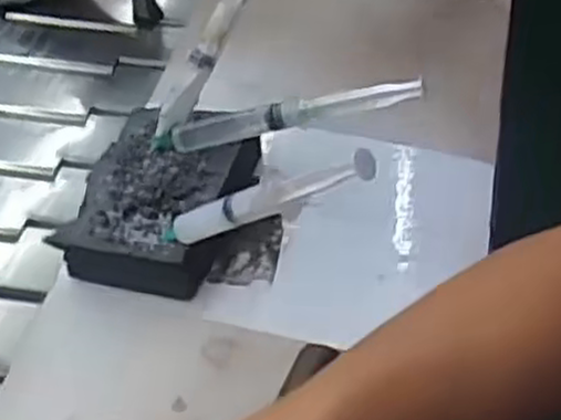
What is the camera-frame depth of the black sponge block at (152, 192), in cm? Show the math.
Edges: (156, 109), (74, 278)
Real size across the view: about 11.4 cm
Size in the image = sqrt((156 - 74)^2 + (278 - 109)^2) = 188 px
Focal length: about 850 px
Distance = focal length * real size / size in the image = 850 * 11.4 / 188 = 51.5 cm
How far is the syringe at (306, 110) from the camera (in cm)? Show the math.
Edges: (154, 145), (423, 84)
Real size across the view: about 16.4 cm
Size in the image = sqrt((423 - 154)^2 + (145 - 84)^2) = 276 px
Distance = focal length * real size / size in the image = 850 * 16.4 / 276 = 50.5 cm
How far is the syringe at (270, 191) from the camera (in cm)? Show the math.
Edges: (165, 235), (376, 161)
Real size across the view: about 11.3 cm
Size in the image = sqrt((376 - 165)^2 + (235 - 161)^2) = 224 px
Distance = focal length * real size / size in the image = 850 * 11.3 / 224 = 42.9 cm
